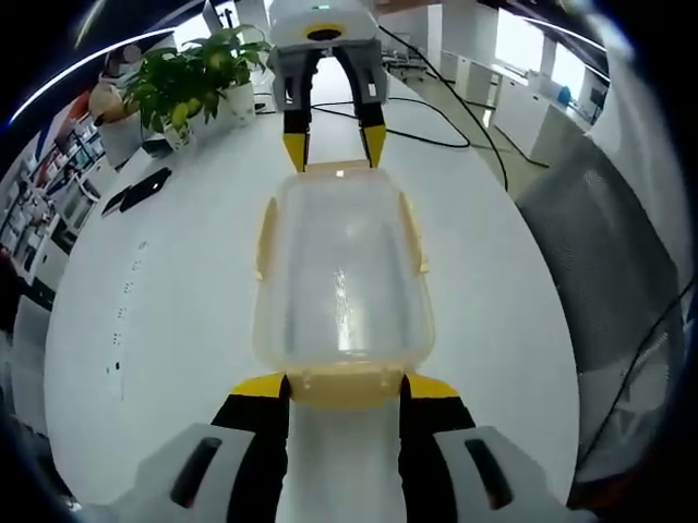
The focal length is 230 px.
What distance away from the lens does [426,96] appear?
2.44 m

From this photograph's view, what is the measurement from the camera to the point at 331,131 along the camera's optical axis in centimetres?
38.4

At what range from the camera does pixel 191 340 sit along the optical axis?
19.9 cm

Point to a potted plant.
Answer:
(191, 75)

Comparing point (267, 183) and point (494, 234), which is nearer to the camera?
point (494, 234)

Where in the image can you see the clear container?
(340, 274)

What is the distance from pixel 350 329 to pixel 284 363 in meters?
0.06

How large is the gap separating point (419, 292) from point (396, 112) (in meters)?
0.45

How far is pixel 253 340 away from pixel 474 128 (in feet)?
9.37

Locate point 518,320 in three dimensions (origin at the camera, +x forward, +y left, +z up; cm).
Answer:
(18.7, -18.1, -5.3)

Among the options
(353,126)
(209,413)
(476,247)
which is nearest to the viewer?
(209,413)

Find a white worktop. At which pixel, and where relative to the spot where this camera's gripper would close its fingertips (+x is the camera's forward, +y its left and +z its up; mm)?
(176,282), offset (113, 214, 34)

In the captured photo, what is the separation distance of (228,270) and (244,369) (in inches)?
4.50

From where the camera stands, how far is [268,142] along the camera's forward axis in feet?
1.26

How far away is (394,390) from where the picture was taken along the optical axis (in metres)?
0.11

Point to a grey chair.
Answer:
(610,251)

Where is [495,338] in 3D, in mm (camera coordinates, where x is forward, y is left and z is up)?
(182, -146, -66)

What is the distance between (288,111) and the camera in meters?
0.16

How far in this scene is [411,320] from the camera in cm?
17.8

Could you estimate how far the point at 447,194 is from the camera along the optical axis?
27.8cm

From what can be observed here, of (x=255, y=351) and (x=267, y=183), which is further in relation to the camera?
(x=267, y=183)
